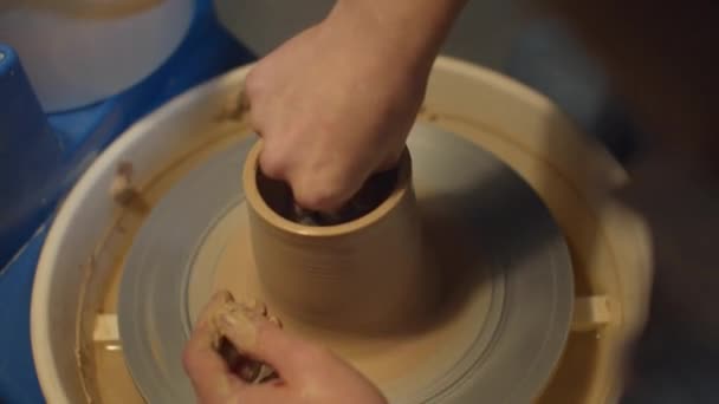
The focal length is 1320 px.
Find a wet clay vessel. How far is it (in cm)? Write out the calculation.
Pixel: (342, 256)
Opposite edges: (250, 223), (429, 290)
Size in pixels = √((429 − 250)² + (290 − 223)²) = 191 px
True size ≈ 12.5 cm
Distance from the camera = focal length × true size / size in pixels = 1320 × 12.5 / 191 = 86.4 cm
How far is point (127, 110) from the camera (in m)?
1.14
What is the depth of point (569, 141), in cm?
106.4
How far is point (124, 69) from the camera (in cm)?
111.5
